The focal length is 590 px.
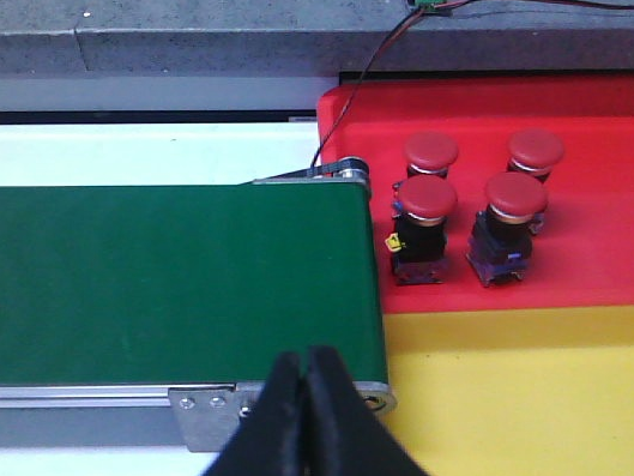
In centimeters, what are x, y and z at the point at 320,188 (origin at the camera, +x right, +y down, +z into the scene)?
(0.2, -3.3, 39.5)

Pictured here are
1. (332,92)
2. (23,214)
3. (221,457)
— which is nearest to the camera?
(221,457)

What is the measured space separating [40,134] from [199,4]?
19.1 centimetres

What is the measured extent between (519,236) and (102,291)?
0.263 meters

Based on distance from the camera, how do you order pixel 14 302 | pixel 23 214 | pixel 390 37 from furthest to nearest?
pixel 390 37 → pixel 23 214 → pixel 14 302

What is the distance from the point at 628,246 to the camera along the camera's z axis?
448 millimetres

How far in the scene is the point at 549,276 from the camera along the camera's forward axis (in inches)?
16.83

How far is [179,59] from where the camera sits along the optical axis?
0.501 metres

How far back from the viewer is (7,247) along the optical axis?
35.9 cm

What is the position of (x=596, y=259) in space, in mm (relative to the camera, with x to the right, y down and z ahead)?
(203, 16, 438)

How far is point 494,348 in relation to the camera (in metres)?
0.385

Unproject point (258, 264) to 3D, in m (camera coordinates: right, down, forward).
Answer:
(-0.035, 0.016, 0.351)

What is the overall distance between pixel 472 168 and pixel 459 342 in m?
0.184

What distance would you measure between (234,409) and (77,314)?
103 mm

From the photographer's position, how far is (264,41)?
0.492 meters

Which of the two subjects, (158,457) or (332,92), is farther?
(332,92)

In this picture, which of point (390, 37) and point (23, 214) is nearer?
point (23, 214)

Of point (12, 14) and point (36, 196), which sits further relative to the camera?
point (12, 14)

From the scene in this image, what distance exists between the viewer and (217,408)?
306mm

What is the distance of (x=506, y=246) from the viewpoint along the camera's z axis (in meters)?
0.394

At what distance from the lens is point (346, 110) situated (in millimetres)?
525

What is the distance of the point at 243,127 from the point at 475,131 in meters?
0.213

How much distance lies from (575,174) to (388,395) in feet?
0.997
